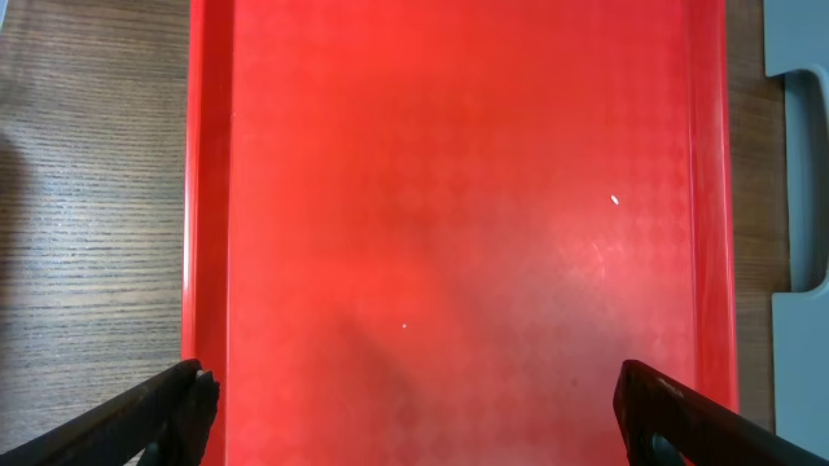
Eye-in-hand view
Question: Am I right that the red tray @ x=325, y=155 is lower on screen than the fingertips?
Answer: no

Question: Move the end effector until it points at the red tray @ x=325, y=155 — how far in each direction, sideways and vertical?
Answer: left 4.1 cm, up 1.9 cm

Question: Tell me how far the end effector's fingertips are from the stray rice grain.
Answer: 19.7 cm

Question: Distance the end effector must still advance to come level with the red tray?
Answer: 12.1 cm

